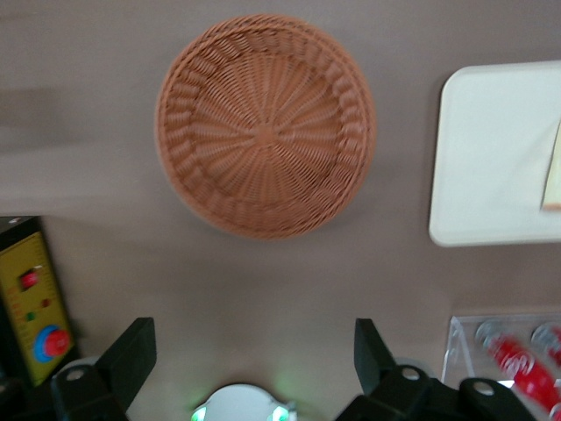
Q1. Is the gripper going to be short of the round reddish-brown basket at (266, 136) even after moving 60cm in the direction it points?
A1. No.

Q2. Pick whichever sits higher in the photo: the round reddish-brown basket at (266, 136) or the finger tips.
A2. The round reddish-brown basket at (266, 136).

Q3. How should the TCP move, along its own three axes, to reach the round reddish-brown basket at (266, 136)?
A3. Left 1.0cm; up 11.0cm; forward 35.3cm.

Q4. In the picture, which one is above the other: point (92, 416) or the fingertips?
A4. The fingertips.

